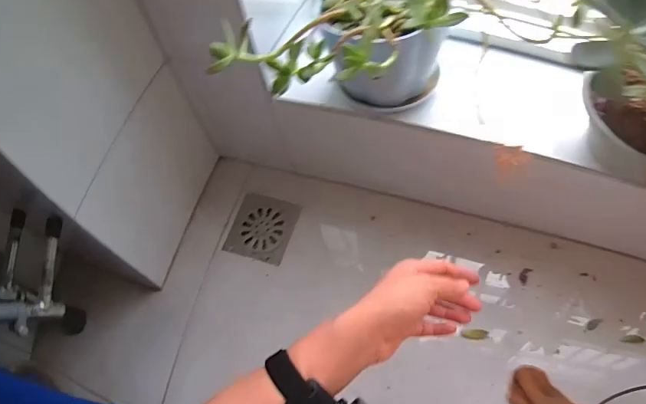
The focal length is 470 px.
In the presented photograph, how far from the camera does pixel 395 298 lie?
0.368m

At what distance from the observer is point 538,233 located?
24.88 inches

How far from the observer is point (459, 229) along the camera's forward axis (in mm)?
665

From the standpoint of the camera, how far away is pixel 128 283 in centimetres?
71.6

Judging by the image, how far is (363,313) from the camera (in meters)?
0.354

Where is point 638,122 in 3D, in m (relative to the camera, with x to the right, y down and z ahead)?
(0.297, -0.086, 0.379)

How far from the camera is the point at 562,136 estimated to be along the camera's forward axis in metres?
0.554

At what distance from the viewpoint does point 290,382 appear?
33.5 centimetres

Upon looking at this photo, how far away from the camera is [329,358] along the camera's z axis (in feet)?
1.119

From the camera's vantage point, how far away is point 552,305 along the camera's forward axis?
59.9cm

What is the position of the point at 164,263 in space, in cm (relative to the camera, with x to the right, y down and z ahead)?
(-26.1, 9.0, 73.1)

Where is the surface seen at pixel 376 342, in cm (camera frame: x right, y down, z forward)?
(4.0, 11.1, 36.2)
